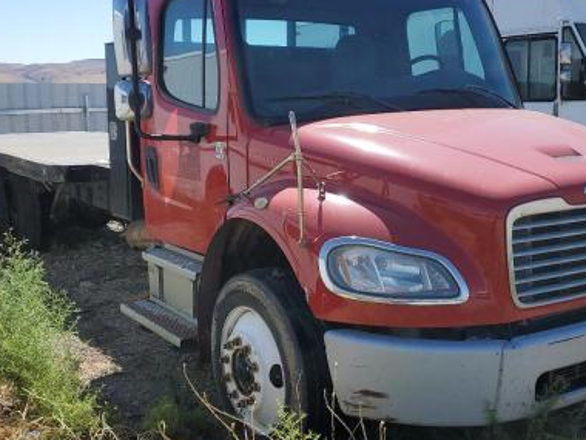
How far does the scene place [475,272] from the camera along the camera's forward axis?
3.16 meters

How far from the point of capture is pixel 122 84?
15.9 feet

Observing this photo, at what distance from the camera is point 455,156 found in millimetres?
3429

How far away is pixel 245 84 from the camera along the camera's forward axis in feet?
13.6

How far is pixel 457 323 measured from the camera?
10.3 ft

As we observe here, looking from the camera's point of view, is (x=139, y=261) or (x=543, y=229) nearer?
(x=543, y=229)

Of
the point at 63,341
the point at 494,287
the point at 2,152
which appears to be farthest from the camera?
the point at 2,152

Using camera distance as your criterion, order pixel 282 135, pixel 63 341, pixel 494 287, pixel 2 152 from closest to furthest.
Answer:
pixel 494 287 → pixel 282 135 → pixel 63 341 → pixel 2 152

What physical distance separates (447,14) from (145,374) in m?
2.94

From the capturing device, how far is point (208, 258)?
427 centimetres

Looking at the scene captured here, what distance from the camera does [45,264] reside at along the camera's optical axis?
27.5ft

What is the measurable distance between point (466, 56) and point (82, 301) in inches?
163

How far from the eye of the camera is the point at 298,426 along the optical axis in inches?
130

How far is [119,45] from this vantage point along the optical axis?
15.3ft

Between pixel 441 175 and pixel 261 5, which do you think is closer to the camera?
pixel 441 175

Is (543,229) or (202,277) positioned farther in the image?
(202,277)

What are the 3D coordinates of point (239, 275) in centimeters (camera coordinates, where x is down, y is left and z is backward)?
(26, 25, -385)

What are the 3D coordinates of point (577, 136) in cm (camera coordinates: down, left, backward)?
(-41, -139, -395)

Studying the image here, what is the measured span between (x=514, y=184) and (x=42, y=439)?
2.62 metres

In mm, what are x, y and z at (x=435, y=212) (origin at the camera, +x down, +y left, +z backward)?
(-32, -574, -3246)

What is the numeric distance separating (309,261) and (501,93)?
194 cm

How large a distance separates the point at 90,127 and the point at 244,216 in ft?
40.0

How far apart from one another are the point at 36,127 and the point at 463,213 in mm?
12760
